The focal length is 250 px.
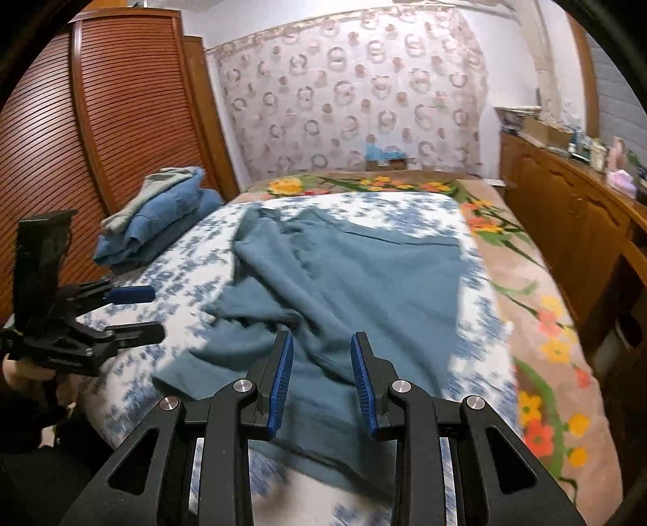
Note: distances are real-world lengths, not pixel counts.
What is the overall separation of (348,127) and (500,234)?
1.56m

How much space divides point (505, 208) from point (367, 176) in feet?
2.52

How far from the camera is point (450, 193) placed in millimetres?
1008

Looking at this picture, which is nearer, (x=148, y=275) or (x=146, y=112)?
(x=148, y=275)

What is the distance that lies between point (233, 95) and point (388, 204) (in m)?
2.22

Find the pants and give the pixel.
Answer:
(344, 283)

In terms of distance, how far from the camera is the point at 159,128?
85.3cm

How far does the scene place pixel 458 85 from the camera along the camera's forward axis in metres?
1.26

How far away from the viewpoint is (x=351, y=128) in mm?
1760

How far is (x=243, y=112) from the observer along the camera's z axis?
1.82 metres

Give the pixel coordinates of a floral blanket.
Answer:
(538, 324)

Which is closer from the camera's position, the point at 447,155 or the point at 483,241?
the point at 483,241

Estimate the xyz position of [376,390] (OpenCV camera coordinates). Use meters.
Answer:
(0.019, 0.039, 0.079)

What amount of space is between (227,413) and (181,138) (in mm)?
1399

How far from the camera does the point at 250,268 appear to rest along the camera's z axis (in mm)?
243

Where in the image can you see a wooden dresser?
[566, 227]

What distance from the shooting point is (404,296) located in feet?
0.74

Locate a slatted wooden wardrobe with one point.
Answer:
[101,121]

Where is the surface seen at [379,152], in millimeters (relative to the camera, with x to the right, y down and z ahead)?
(448, -980, 1759)

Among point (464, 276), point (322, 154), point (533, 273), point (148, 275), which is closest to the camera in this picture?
point (464, 276)

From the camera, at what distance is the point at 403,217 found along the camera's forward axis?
1.163 feet
